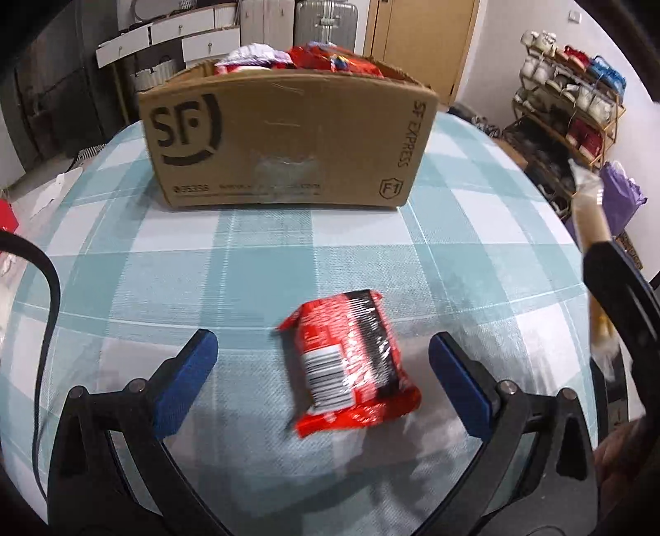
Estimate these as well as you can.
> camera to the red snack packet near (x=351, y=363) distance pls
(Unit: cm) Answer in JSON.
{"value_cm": 12.8}
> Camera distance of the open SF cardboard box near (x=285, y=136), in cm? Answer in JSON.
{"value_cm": 16.5}
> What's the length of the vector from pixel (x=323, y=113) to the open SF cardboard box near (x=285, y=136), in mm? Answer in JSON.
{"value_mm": 32}
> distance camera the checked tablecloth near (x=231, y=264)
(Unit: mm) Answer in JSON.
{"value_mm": 199}
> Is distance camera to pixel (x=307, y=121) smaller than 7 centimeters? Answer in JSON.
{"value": false}
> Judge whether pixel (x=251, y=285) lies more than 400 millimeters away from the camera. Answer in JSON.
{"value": false}
